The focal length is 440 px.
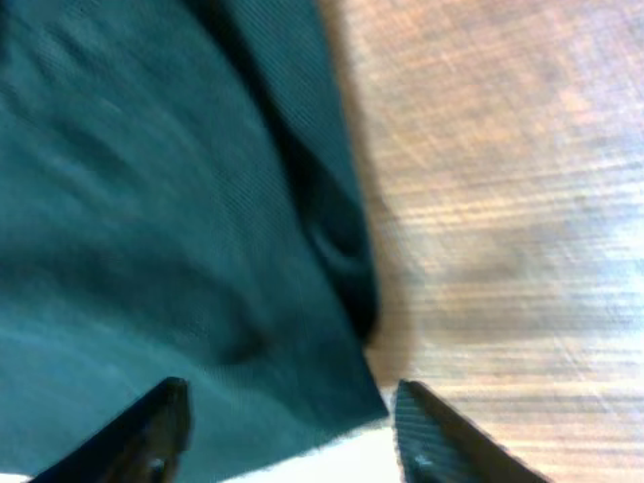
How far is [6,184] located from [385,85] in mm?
108

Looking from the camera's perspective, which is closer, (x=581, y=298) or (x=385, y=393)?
(x=581, y=298)

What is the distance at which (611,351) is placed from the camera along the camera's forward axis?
0.098m

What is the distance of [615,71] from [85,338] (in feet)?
0.471

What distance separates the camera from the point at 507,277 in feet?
0.319

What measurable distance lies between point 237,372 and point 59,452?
0.106 m

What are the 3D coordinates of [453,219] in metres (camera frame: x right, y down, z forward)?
(0.028, -0.005, 0.095)

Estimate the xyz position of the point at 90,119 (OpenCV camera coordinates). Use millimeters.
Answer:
(-57, -30, 104)

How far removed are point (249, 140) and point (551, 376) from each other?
0.288 feet

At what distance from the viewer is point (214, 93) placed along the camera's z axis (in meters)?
0.095

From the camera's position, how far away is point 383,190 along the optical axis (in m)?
0.097

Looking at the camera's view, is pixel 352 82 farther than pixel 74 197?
No

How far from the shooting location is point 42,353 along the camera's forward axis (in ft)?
0.464

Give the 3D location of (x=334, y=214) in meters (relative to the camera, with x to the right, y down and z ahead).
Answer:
(0.003, -0.006, 0.101)

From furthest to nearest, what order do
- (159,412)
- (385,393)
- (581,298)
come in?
(385,393), (581,298), (159,412)

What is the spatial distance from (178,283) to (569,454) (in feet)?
0.355

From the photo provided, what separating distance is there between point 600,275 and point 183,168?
0.308 feet

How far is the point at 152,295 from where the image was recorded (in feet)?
0.392

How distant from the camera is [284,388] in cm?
11.9

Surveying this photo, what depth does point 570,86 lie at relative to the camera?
80 millimetres

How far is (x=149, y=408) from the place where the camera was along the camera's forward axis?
0.074 m

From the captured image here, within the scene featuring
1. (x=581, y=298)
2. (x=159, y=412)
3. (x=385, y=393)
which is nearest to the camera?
(x=159, y=412)
